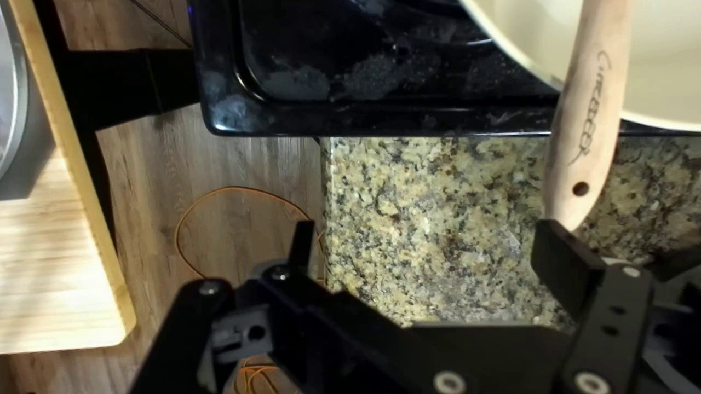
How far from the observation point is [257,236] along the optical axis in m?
1.32

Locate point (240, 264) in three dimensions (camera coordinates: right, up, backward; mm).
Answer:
(-381, -225, -1354)

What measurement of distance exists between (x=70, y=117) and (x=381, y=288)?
27.3 cm

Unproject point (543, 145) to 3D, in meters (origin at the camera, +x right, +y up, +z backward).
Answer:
(0.140, 0.039, -0.296)

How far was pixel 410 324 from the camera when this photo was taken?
1.168ft

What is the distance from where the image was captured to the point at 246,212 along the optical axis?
1290mm

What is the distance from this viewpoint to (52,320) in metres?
0.33

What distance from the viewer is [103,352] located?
1.52 m

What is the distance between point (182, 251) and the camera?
1348 millimetres

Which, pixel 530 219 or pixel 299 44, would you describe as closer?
pixel 299 44

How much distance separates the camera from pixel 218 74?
0.753 ft

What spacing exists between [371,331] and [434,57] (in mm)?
184

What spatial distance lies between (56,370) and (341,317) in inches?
77.82

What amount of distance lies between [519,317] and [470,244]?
0.278ft

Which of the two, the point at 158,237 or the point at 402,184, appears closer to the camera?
the point at 402,184

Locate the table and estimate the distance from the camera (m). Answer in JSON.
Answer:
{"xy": [432, 186], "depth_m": 0.311}

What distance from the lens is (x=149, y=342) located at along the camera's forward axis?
1.49m
